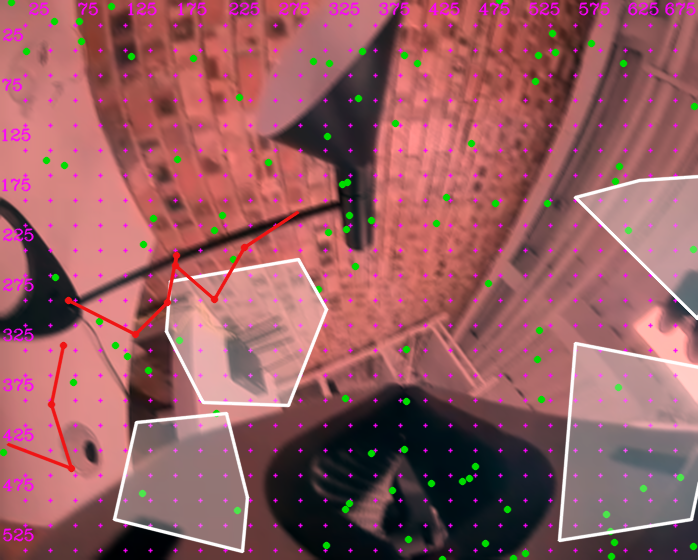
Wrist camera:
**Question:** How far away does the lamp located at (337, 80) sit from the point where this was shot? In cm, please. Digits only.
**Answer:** 10.3

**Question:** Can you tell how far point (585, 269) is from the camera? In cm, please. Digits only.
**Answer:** 131.3

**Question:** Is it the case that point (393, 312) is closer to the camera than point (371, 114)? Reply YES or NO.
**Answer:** NO.

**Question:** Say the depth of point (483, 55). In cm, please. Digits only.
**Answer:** 46.9

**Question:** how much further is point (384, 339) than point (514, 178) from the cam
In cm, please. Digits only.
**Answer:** 76.7

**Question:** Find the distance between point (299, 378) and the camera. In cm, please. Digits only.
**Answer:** 153.5

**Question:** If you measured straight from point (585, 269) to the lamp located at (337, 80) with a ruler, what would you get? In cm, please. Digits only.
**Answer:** 224.5

